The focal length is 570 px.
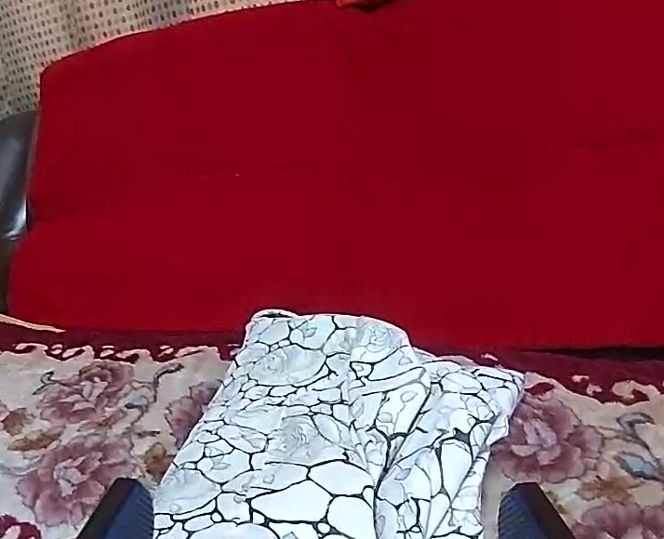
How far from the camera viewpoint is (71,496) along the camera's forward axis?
0.46m

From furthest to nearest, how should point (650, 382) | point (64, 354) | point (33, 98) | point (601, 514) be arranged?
point (33, 98) → point (64, 354) → point (650, 382) → point (601, 514)

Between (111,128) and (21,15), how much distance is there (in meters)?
0.55

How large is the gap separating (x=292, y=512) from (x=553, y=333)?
46.5cm

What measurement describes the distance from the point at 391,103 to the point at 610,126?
0.31 m

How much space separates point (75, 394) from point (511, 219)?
594mm

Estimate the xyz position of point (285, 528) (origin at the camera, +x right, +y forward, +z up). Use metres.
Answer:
(-0.027, 0.315, -0.153)

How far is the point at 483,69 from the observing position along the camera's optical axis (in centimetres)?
75.2

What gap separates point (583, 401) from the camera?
0.53 m

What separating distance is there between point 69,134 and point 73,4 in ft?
1.29

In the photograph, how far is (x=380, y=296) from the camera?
0.75m

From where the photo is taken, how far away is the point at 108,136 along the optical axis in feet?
3.14

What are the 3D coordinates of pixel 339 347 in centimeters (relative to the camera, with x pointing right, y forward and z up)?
(0.7, 48.1, -6.5)

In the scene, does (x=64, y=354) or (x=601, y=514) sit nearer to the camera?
(x=601, y=514)

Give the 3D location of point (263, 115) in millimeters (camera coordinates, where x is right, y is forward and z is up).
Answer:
(-104, 864, 239)

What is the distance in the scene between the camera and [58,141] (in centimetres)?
100.3

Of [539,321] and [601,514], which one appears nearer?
[601,514]

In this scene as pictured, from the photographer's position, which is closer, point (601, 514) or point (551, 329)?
point (601, 514)

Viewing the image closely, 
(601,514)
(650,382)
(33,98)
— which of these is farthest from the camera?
(33,98)

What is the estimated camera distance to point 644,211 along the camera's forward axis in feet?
2.14

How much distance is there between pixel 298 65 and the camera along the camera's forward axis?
85.5 cm

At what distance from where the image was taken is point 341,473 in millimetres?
344

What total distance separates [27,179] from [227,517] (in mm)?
960
